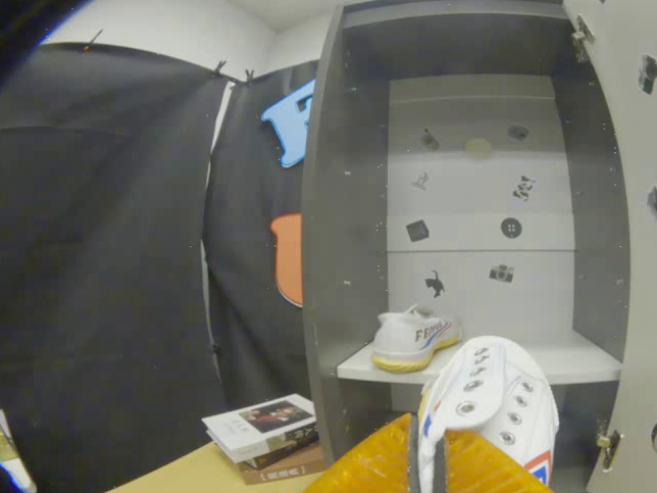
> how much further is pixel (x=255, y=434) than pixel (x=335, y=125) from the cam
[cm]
About 13.0 cm
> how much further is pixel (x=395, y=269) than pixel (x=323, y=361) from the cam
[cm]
About 22.8 cm
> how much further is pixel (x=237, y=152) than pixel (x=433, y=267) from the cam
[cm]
About 51.0 cm
